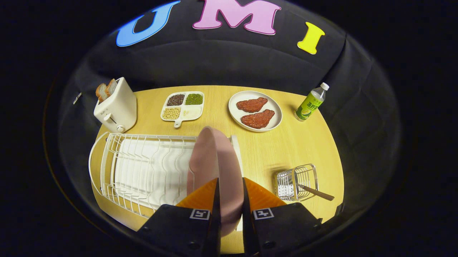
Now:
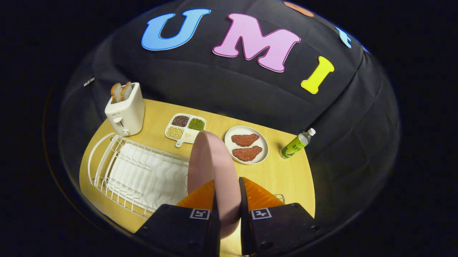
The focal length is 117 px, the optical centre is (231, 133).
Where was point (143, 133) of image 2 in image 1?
[139, 124]
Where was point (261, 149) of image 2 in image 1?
[273, 112]
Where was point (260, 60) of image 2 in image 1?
[247, 26]
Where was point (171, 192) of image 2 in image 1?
[177, 184]
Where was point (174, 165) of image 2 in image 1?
[175, 149]
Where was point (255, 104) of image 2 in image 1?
[254, 68]
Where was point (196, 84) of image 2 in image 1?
[184, 60]
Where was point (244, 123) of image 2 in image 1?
[247, 88]
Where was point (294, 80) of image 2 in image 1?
[289, 42]
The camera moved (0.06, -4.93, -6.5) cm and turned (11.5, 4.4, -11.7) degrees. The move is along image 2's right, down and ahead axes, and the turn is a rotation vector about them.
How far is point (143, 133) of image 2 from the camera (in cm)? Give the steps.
Same point in image 1: (139, 124)
Lens distortion: too large to triangulate
Estimated depth ≈ 38.3 cm
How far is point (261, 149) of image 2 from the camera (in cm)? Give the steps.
Same point in image 1: (273, 112)
Lens distortion: small
With the camera's turn undone = (273, 112) rotated by (-11.5, -4.4, 11.7) degrees = (264, 144)
Parallax in y = 144 − 149 = -5 px, too small to triangulate
Estimated depth ≈ 48.9 cm
